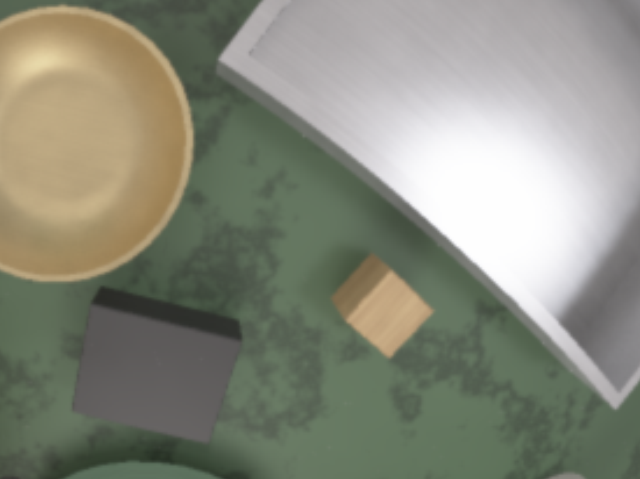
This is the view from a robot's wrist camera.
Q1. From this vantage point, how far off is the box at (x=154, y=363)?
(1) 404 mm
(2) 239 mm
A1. (2)

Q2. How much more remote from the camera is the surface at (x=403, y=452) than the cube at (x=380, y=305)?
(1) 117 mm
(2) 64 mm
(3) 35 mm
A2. (2)

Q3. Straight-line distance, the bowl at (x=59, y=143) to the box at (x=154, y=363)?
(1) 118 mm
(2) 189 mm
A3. (1)

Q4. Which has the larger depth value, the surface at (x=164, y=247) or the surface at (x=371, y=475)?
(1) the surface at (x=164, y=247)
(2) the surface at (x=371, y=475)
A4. (2)

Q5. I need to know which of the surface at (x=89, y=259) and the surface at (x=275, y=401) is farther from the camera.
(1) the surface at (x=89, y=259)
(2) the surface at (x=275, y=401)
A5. (2)

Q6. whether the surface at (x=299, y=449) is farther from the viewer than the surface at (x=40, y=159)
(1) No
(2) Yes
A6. (2)

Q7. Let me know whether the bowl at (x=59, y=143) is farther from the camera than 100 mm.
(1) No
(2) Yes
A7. (2)

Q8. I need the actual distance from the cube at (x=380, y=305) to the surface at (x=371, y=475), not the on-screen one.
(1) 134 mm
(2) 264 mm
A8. (1)

